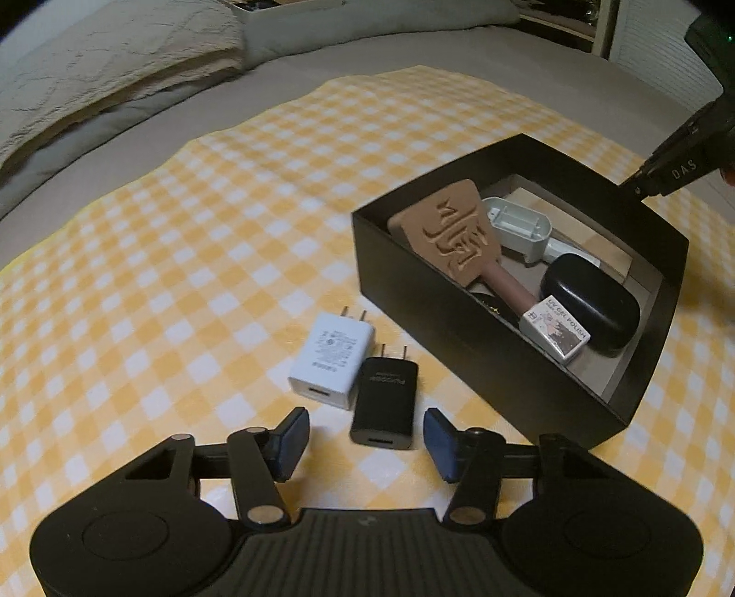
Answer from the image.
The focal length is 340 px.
(1) Can you tell how far point column 91, row 219 is from the camera?
Solution: Around 11.7 inches
(2) For point column 196, row 347 and point column 166, row 216, which is farther from the camera?
Solution: Point column 166, row 216
(3) Can you tell how far point column 287, row 77 is from the camera?
Solution: Around 21.2 inches
(4) the depth at point column 259, row 400?
Solution: Around 7.5 inches
(5) Out of point column 291, row 122 and point column 220, row 71, which is closer in?
Solution: Point column 291, row 122
(6) how far is point column 91, row 219 from point column 166, row 216 in real life
Solution: Around 5.0 inches
